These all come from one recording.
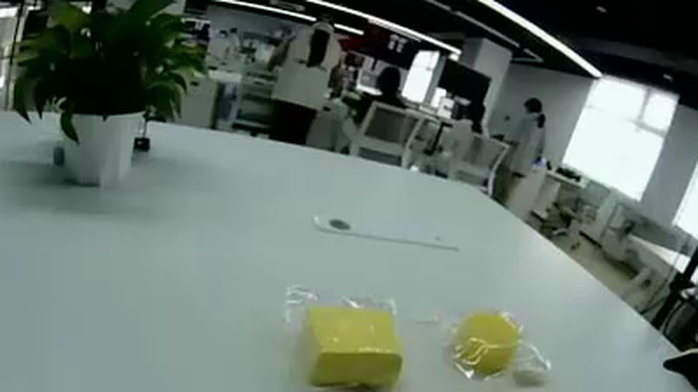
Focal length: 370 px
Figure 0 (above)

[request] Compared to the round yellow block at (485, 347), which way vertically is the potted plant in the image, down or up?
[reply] up
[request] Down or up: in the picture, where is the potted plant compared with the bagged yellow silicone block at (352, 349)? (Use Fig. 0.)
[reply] up
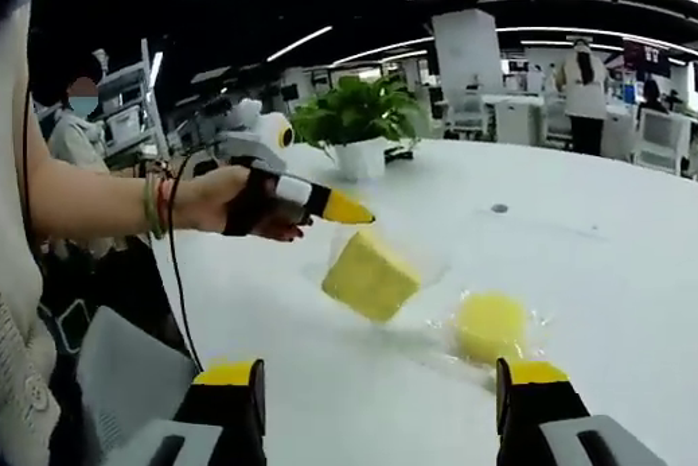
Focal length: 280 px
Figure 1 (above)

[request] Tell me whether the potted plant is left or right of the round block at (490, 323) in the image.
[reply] left
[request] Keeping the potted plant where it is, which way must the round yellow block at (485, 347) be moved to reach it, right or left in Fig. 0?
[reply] left
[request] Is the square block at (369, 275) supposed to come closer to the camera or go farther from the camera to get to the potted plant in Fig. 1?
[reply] farther
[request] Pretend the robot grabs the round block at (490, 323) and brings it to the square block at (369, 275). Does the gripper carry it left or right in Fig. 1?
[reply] left
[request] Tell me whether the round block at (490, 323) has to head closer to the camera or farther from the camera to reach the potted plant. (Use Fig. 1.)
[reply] farther
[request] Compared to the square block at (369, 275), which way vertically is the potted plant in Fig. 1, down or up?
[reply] up
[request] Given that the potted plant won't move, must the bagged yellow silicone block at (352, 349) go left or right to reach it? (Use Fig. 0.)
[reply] left
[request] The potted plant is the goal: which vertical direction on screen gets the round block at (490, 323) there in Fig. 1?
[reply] up
